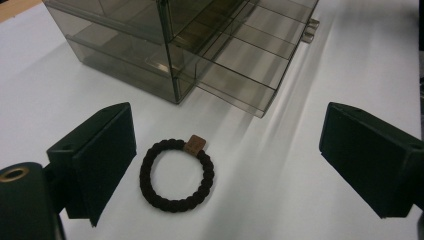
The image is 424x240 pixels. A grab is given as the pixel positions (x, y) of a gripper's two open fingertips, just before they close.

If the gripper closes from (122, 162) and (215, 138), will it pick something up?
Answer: No

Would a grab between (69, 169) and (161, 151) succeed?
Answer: No

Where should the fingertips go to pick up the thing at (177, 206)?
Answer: [[126, 190], [224, 158]]

